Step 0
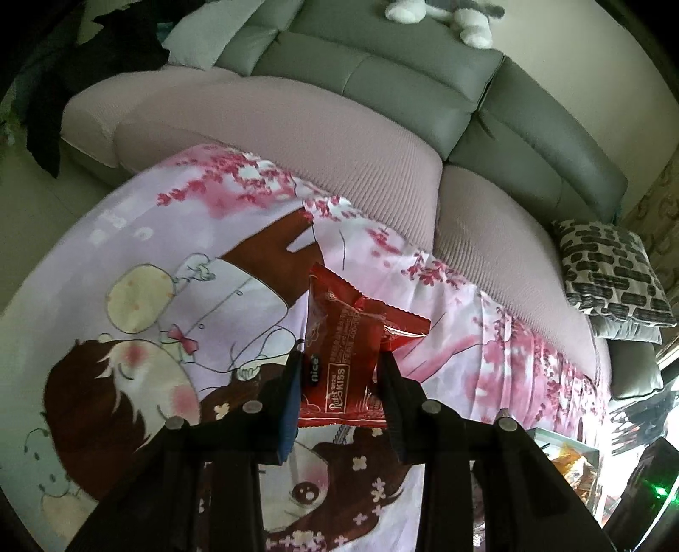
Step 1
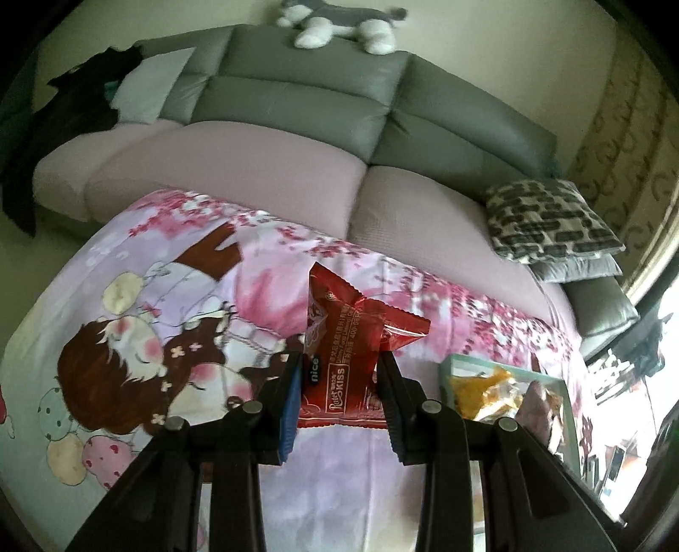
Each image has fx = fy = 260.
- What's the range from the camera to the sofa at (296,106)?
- 748 mm
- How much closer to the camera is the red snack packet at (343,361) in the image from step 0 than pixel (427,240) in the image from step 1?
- 411 mm
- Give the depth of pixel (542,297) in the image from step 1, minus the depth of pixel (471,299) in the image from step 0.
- 215 mm
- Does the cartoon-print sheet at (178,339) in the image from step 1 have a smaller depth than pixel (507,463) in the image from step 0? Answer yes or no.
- no
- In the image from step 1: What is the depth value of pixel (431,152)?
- 789 mm
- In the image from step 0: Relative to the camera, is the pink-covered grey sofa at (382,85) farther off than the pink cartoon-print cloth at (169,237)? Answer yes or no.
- yes
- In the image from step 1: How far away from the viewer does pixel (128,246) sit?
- 279 mm
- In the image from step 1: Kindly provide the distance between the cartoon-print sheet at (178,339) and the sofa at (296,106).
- 877 mm
